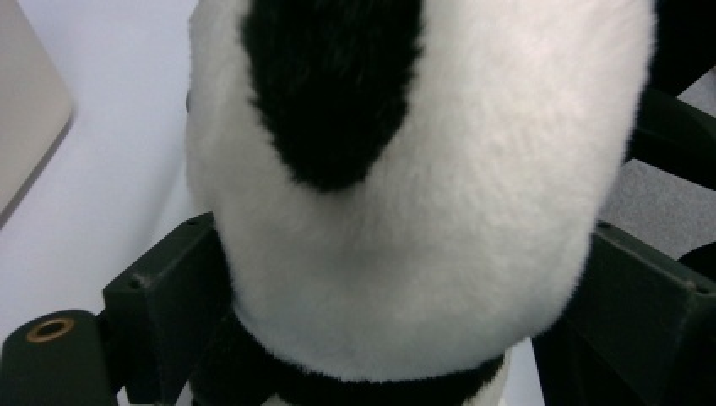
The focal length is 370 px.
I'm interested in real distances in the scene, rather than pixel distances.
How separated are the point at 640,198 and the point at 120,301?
5.208ft

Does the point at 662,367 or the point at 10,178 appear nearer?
the point at 662,367

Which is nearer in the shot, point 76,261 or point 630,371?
point 630,371

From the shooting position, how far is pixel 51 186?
23.5 cm

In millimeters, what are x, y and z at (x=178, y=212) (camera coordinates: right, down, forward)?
(-119, 6, 241)

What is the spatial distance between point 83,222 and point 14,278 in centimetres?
4.3

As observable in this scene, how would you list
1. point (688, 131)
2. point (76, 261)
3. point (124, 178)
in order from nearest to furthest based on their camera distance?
point (76, 261)
point (124, 178)
point (688, 131)

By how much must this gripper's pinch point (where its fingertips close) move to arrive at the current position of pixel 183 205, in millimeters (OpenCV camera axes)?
(-127, -6, 131)

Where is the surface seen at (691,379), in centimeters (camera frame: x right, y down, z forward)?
(5.7, 3.0, 6.2)

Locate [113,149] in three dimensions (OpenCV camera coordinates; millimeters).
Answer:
(-172, -38, 257)

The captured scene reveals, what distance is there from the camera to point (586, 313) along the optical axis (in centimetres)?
8.1

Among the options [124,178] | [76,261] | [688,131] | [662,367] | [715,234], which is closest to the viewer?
[662,367]

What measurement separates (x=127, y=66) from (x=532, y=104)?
331 millimetres

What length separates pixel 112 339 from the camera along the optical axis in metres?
0.063

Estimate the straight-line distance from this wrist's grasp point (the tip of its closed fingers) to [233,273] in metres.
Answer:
0.049

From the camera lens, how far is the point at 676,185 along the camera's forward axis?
52.63 inches

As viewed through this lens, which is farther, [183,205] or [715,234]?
[715,234]

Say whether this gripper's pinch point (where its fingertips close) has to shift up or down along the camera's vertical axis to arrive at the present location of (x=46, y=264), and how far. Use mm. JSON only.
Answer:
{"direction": "down", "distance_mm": 28}

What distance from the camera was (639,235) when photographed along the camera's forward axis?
1193 mm

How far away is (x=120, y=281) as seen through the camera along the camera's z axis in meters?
0.064

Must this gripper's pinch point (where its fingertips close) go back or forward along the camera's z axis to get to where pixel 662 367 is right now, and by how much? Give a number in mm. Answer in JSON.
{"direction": "back", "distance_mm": 50}

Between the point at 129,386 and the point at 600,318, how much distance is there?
3.74 inches

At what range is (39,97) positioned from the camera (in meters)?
0.226

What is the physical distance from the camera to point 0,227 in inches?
8.53

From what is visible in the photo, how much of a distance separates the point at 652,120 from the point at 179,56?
1.377 ft

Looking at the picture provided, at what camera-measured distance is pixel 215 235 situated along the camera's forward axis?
83 millimetres

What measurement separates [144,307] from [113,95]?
0.936 feet
